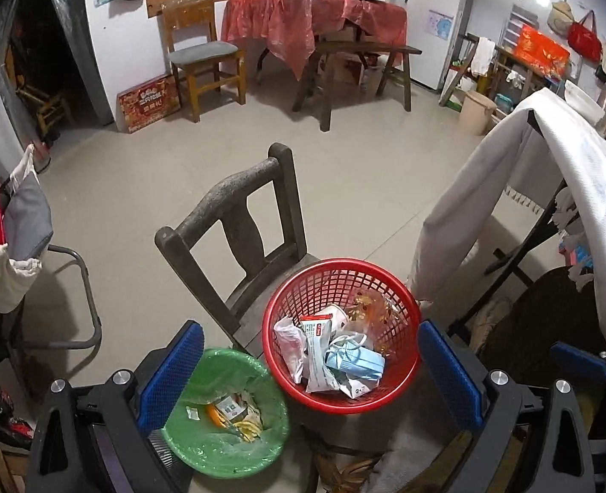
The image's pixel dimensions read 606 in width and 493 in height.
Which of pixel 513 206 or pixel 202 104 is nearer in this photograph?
pixel 513 206

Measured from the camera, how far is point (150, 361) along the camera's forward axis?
0.246 ft

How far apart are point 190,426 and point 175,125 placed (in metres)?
1.600

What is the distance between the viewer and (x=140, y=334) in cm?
67.8

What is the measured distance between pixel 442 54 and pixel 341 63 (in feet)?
3.168

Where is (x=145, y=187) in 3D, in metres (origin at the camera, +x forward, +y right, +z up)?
(1.056, -0.739, 0.275)

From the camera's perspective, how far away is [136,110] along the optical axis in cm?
130.5

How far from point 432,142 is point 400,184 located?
1.835 feet

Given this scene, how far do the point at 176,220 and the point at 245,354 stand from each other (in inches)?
27.69

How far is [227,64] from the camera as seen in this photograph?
1.510 metres

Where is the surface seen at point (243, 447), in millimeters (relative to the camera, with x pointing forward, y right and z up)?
(411, -125, -408)

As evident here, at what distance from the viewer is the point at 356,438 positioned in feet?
1.803

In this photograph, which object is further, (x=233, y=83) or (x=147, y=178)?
(x=233, y=83)

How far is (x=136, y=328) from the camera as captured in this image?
0.686 meters

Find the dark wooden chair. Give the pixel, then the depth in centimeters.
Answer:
(242, 239), 40.8 centimeters

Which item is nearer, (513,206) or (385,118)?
(513,206)

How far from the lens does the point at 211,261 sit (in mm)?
849

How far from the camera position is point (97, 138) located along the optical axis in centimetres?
138.3
